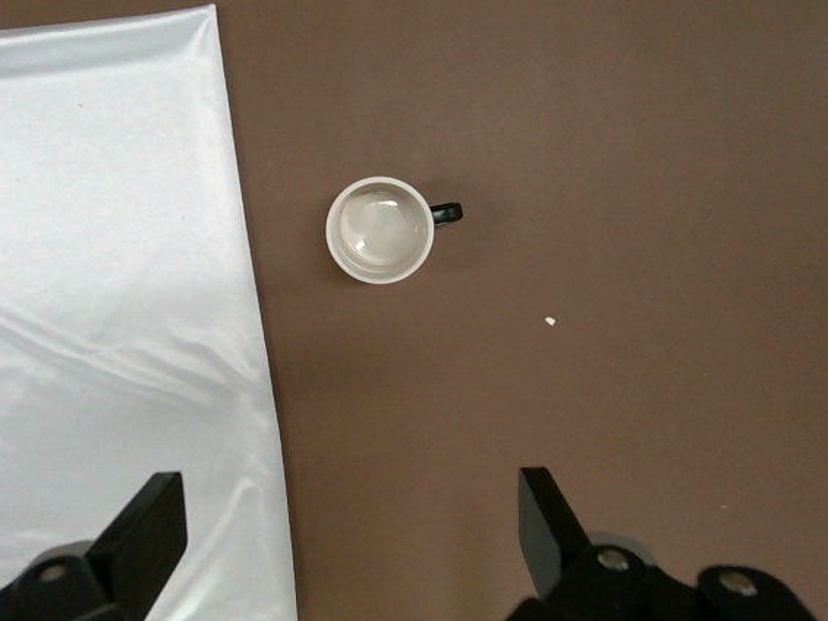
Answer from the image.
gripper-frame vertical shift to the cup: Up: 59 millimetres.
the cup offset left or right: Right: 6 millimetres.
